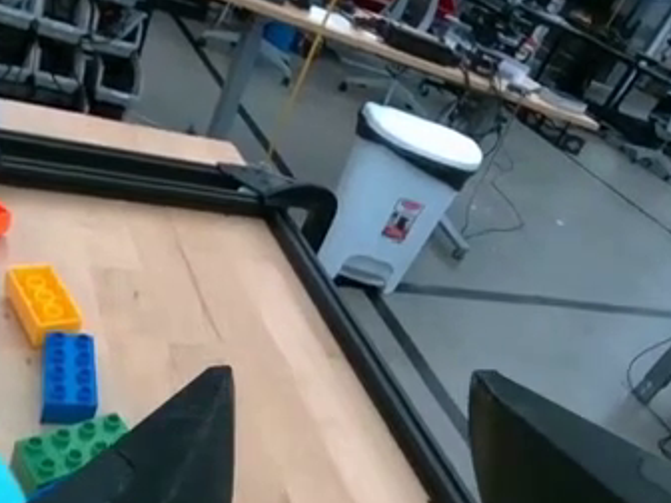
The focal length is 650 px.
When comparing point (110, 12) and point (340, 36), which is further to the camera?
point (340, 36)

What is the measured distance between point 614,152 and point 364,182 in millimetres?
4725

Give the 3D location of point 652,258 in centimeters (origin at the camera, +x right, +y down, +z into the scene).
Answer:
(198.7, 4.9, 418.0)

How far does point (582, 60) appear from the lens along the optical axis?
5756 millimetres

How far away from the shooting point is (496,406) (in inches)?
3.64

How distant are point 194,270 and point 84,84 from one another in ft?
5.781

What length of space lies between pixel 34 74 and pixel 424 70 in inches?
53.81

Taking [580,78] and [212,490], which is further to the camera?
[580,78]

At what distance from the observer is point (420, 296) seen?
2.573 meters

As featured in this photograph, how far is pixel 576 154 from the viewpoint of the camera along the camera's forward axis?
5.639 meters

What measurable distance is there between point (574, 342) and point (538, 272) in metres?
0.550

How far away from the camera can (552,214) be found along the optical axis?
4143 millimetres

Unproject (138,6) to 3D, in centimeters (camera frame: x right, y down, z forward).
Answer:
(-61.9, -76.5, 201.6)

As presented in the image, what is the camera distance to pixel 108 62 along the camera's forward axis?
2.125 m

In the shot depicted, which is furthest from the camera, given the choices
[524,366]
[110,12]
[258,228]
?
[524,366]

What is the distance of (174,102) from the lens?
10.142 ft

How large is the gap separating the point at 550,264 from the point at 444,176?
4.951ft

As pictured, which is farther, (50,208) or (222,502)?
(50,208)

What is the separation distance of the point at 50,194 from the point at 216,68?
3375 millimetres

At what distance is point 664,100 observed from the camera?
5.930m

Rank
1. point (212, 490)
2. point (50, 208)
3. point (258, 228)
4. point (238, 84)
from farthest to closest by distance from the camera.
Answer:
point (238, 84), point (258, 228), point (50, 208), point (212, 490)

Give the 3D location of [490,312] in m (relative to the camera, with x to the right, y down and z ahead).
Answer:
(0.634, 0.255, 2.700)

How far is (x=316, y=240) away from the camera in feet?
2.448
